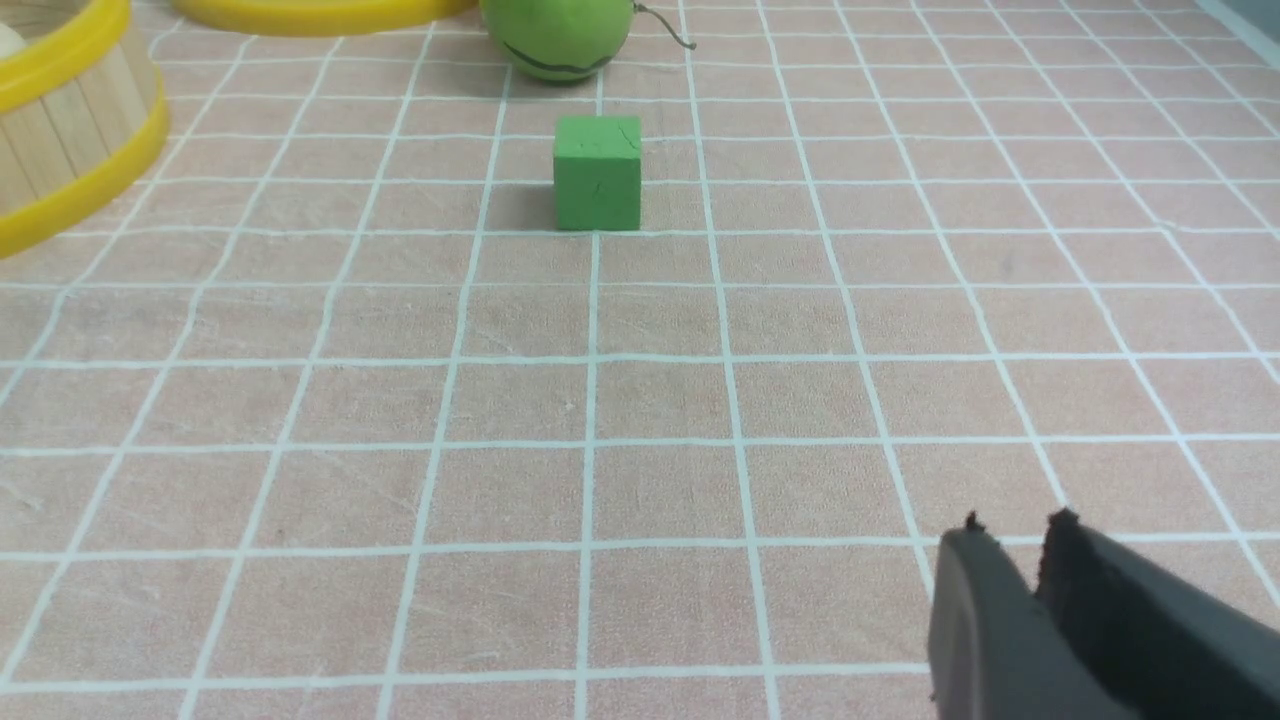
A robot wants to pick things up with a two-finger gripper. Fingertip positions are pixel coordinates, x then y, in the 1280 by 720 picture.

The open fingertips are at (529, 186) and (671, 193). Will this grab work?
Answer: Yes

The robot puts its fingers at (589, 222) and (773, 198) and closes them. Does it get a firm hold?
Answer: No

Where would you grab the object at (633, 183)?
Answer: [[533, 191], [665, 192]]

